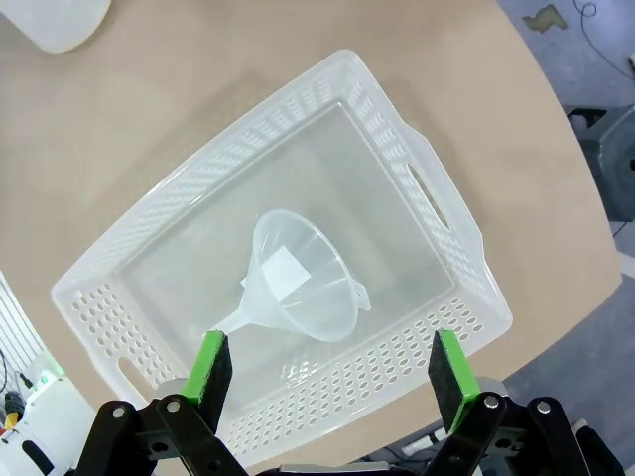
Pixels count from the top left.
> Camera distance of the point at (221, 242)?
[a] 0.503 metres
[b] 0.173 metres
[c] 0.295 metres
c
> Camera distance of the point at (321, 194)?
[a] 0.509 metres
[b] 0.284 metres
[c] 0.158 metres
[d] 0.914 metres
b
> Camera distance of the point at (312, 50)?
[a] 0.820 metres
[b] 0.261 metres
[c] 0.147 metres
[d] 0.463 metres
b
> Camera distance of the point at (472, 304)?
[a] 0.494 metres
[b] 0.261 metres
b
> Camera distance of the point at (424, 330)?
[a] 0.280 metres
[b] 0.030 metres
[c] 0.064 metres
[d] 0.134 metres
a
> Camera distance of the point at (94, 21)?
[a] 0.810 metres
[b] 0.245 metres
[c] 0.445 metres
b
